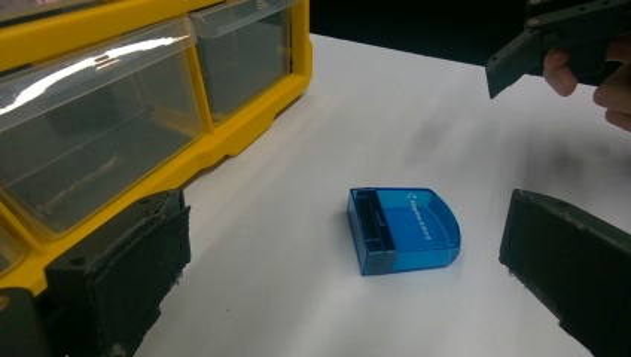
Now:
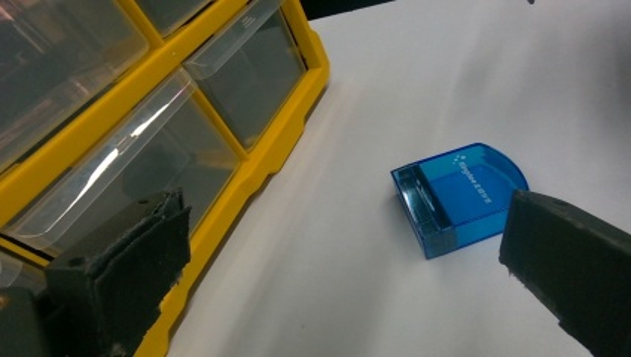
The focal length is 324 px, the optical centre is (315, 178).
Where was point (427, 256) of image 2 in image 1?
[363, 273]
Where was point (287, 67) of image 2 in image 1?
[273, 63]
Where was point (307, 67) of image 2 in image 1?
[291, 71]
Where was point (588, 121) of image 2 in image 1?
[508, 199]
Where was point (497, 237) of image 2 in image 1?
[428, 270]
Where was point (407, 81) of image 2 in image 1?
[375, 117]
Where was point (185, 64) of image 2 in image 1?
[191, 15]
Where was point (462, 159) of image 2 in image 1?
[413, 198]
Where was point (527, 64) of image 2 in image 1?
[473, 140]
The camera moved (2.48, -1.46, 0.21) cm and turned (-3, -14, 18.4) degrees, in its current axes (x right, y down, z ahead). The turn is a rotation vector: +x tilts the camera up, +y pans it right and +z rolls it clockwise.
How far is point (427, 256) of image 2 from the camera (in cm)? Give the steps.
In image 1: (363, 273)
Lens distortion: small
With the camera's turn undone = (363, 273) rotated by (3, 14, -18.4) degrees = (474, 227)
Parallax in x = 474 - 427 = 47 px
Pixels from centre = 474 - 315 = 159 px
Depth = (focal length × move right - pixels from centre × move ahead) / parallax = (324 × 2.48 - 159 × 0.21) / 47 = (803.52 - 33.39) / 47 = 770.13 / 47 = 16.4 cm
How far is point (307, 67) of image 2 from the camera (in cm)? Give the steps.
In image 1: (291, 71)
Lens distortion: small
With the camera's turn undone = (291, 71) rotated by (3, 14, -18.4) degrees = (333, 53)
Parallax in x = 333 - 307 = 26 px
Pixels from centre = 333 - 315 = 18 px
Depth = (focal length × move right - pixels from centre × move ahead) / parallax = (324 × 2.48 - 18 × 0.21) / 26 = (803.52 - 3.78) / 26 = 799.74 / 26 = 30.8 cm
